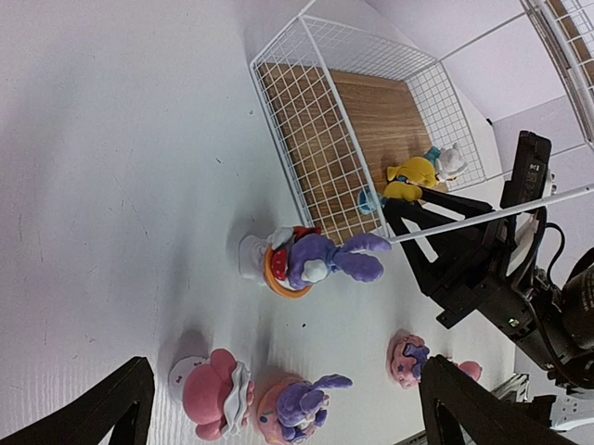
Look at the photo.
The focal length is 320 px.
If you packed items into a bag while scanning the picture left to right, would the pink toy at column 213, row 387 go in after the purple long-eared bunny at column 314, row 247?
No.
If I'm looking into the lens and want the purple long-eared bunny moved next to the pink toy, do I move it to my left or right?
Right.
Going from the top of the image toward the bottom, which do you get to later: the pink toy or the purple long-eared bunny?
The pink toy.
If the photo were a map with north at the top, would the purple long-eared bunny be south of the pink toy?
No.
